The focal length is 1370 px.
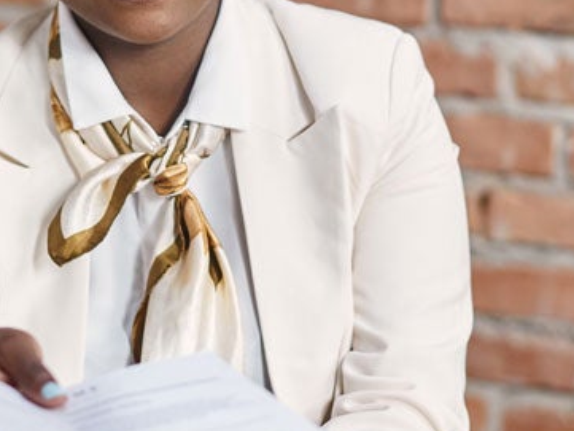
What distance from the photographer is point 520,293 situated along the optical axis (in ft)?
5.83

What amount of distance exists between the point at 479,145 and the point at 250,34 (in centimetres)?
41

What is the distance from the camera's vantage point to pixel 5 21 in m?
1.92

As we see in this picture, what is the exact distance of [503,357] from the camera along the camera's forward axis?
180cm

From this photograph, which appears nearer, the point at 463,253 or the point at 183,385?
the point at 183,385

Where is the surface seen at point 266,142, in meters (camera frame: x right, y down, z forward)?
(-0.02, -0.08, 1.43)

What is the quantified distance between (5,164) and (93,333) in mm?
193

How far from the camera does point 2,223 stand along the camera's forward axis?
54.4 inches

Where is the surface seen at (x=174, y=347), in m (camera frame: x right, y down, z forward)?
(-0.11, 0.13, 1.34)

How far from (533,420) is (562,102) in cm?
42

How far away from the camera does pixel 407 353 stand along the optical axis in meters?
1.40

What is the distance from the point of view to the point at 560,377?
5.85 feet

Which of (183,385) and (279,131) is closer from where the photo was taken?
(183,385)

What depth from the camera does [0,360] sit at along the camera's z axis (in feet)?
3.17

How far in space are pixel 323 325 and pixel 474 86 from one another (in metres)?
0.48

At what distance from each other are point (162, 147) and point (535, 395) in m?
0.67

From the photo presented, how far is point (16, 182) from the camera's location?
54.9 inches

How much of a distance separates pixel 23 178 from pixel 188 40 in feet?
0.74

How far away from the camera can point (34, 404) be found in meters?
0.83

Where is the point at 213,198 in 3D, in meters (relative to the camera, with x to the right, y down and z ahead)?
(-0.08, -0.02, 1.44)
